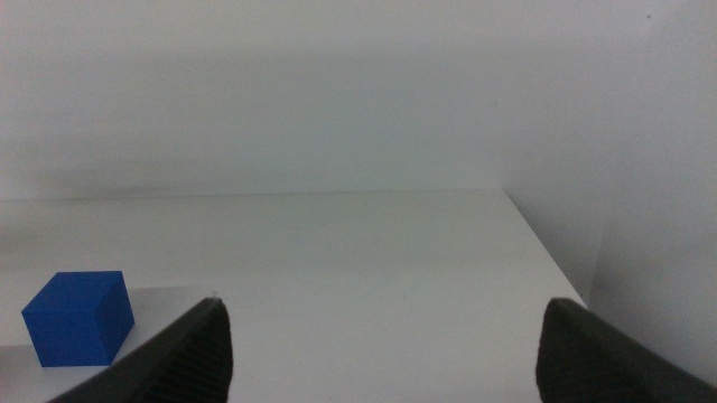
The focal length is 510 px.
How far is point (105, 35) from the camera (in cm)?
57.6
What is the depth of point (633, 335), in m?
0.63
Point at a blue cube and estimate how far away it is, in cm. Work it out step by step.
Location: (77, 319)
Edges: (76, 273), (79, 366)
Size in pixels = √((79 - 76)² + (366 - 273)²) = 93 px
Physical size ≈ 6.9 cm
Depth = focal length · physical size / size in pixels = 510 · 6.9 / 93 = 37.8 cm
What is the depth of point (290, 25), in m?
0.58
